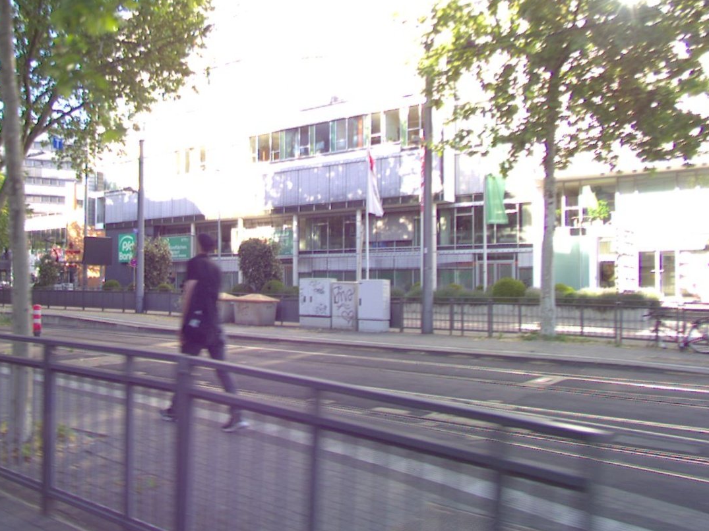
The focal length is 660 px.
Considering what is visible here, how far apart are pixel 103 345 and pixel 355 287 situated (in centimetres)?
746

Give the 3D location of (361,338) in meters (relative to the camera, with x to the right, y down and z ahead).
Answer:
(0.12, 1.79, 16.82)

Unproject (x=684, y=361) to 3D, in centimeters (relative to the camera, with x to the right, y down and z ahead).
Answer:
(598, 172, 1351)

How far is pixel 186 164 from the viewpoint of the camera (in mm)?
57209

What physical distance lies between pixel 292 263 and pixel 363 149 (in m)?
11.2

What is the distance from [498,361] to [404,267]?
3301 cm

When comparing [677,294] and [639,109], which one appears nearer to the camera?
[639,109]

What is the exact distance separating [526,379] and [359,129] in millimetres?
37611

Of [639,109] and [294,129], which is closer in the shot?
[639,109]

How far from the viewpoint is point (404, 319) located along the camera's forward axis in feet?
61.3

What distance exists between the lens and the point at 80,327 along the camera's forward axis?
19272mm

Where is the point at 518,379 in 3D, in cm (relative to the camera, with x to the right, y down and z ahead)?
(243, 169, 1069)

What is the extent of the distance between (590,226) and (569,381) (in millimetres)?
32678

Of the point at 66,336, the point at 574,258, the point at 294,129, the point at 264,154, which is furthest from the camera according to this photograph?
the point at 264,154

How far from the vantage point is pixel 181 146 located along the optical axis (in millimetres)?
55284

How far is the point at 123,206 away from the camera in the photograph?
5926cm

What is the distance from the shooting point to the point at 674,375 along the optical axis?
1175 cm

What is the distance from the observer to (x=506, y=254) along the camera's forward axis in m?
42.2

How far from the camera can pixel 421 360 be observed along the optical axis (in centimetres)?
1298

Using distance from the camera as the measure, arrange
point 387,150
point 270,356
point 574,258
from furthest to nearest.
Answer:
point 387,150
point 574,258
point 270,356

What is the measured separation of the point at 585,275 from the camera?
4016cm

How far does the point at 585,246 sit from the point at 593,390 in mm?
31860
